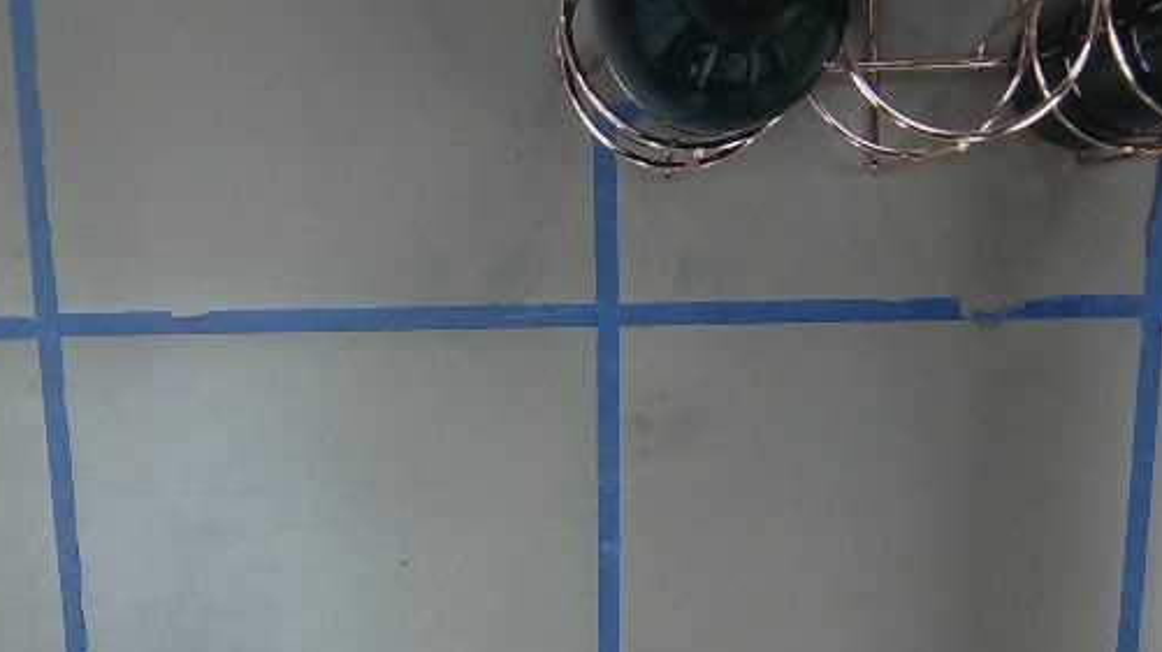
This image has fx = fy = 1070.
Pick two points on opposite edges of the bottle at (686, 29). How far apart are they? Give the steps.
Actual size: about 6.7 cm
Opposite edges: (599, 29), (843, 29)
Size in pixels = 843 - 599 = 244 px
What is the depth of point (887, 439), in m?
0.47
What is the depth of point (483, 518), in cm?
48.2
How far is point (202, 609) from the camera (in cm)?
48.9
